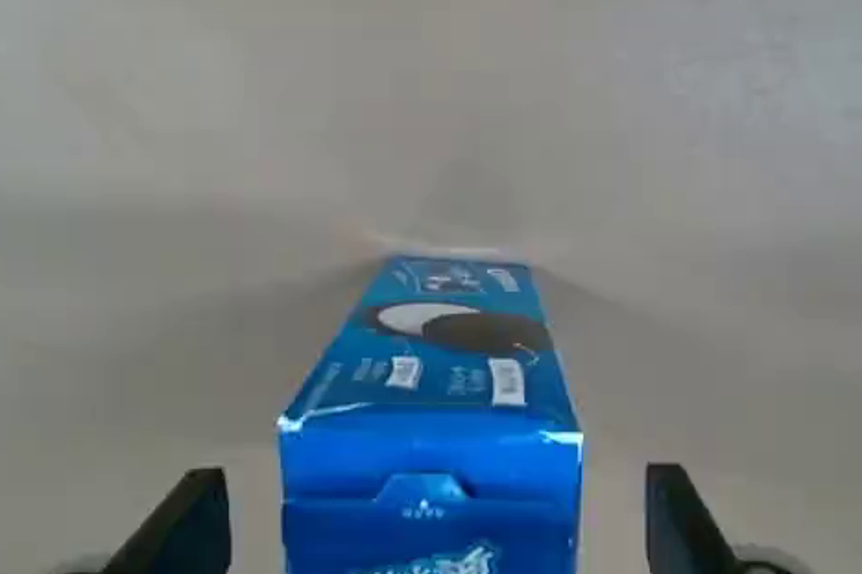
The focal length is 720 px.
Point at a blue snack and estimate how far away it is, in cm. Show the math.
Position in the image: (431, 497)
Edges: (279, 457), (582, 457)
Apparent span = 582 − 279 = 303 px
Real span ≈ 6.0 cm
Distance = focal length × real span / apparent span = 720 × 6.0 / 303 = 14.3 cm
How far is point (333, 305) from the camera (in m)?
0.313
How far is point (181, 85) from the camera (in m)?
0.303
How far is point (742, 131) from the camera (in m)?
0.306
